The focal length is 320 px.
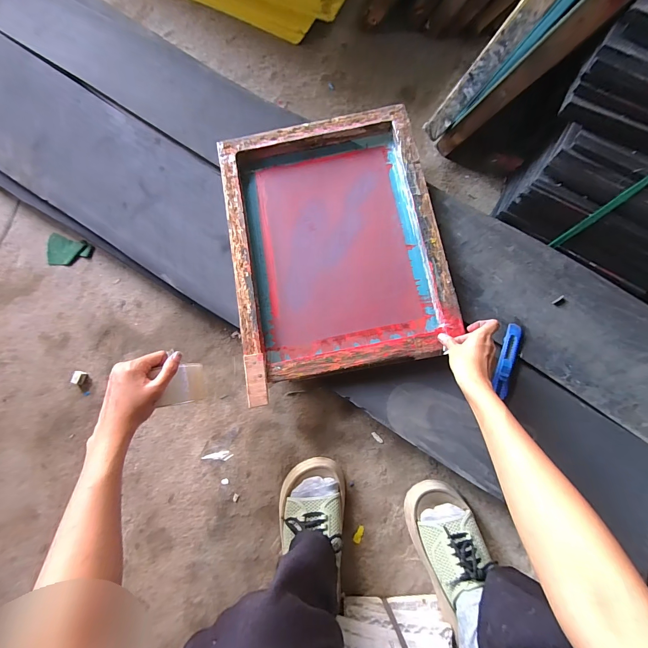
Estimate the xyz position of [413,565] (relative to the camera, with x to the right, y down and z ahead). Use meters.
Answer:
(0.146, 0.395, 0.517)

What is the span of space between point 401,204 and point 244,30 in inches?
23.98

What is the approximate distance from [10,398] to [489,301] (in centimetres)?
87.1

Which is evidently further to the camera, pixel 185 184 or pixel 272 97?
pixel 272 97

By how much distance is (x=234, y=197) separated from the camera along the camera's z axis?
568 mm

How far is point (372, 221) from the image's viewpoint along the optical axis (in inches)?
22.81

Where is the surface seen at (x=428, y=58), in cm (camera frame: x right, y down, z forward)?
(24.4, -61.8, 73.9)

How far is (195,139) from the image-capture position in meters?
0.64

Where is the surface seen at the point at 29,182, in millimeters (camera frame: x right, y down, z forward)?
(-578, -277, 621)

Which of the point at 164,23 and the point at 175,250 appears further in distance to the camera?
the point at 164,23

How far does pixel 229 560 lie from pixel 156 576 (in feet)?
0.40

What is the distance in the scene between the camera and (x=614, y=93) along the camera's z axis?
37.6 cm

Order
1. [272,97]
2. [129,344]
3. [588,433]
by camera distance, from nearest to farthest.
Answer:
[588,433], [129,344], [272,97]

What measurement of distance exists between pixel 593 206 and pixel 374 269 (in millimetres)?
337

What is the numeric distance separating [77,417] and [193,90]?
678 mm

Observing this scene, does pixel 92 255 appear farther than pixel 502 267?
Yes

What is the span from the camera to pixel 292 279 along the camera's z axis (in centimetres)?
56.5

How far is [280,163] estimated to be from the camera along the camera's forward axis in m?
0.61

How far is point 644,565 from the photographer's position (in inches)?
17.62

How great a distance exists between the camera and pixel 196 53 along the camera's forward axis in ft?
2.44

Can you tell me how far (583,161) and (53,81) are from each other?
962 millimetres

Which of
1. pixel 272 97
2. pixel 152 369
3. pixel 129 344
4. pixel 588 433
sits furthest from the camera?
pixel 272 97

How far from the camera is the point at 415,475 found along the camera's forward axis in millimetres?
546
